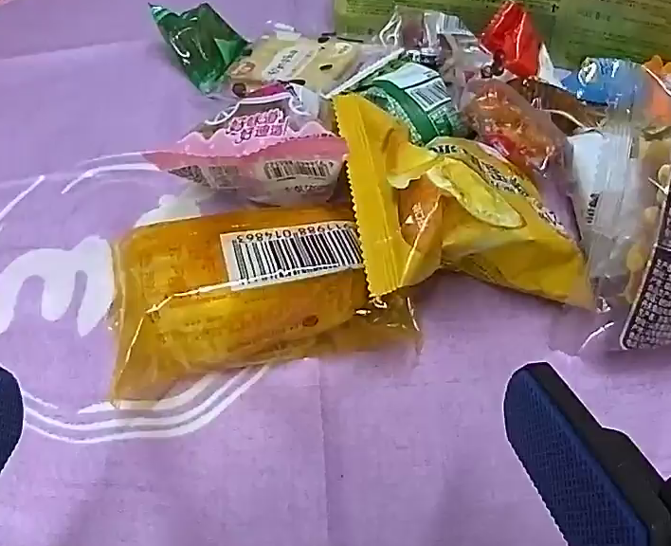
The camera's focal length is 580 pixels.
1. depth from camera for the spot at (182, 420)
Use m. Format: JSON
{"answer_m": 0.192}
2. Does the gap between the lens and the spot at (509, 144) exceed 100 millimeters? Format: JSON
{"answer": true}
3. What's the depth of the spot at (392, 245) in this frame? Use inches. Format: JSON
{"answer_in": 7.1}
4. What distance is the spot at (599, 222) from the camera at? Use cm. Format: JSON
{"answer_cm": 20.2}
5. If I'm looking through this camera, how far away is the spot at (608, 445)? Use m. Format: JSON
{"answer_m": 0.087}
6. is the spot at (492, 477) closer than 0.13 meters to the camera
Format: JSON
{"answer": false}
